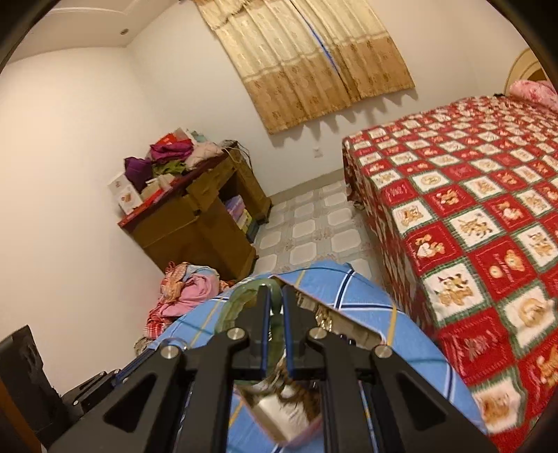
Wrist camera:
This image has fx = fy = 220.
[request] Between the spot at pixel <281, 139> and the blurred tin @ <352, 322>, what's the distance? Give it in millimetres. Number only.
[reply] 1965
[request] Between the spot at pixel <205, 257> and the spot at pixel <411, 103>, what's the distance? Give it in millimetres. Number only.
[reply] 2231
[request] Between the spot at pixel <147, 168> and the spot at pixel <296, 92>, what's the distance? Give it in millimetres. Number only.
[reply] 1361
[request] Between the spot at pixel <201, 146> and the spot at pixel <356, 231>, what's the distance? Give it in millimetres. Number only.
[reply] 1268
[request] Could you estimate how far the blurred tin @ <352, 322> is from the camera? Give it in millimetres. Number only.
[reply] 223
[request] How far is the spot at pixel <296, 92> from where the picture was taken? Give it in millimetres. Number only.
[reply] 1538
